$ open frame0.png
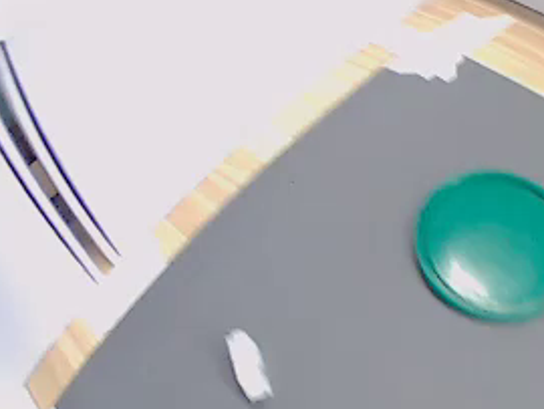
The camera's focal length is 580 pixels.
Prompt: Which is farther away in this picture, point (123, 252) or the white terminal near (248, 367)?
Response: point (123, 252)

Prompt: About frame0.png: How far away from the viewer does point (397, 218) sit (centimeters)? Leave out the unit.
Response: 30.1

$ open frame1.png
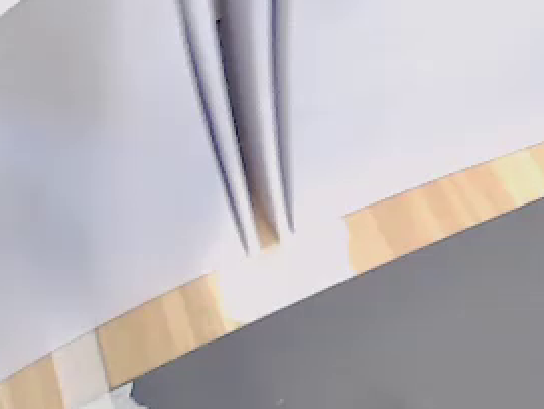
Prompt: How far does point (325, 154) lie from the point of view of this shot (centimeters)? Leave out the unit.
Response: 20.2

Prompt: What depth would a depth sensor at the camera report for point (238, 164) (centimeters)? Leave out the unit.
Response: 19.1

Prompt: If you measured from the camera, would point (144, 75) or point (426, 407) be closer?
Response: point (144, 75)

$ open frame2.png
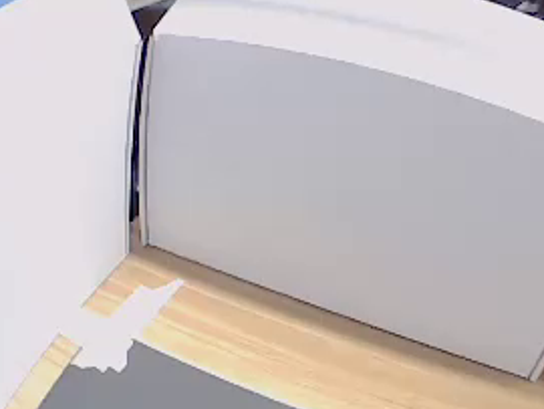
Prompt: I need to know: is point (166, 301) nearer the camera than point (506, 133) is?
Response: no

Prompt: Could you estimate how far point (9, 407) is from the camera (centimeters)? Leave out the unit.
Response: 32.0

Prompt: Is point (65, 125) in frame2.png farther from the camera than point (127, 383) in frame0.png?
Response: yes

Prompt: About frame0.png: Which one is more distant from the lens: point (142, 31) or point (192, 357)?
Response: point (192, 357)

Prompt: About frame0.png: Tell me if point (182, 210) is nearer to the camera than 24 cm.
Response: no

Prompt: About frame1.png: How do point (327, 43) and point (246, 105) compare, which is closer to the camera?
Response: point (327, 43)

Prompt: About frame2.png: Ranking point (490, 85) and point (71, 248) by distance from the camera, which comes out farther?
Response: point (71, 248)

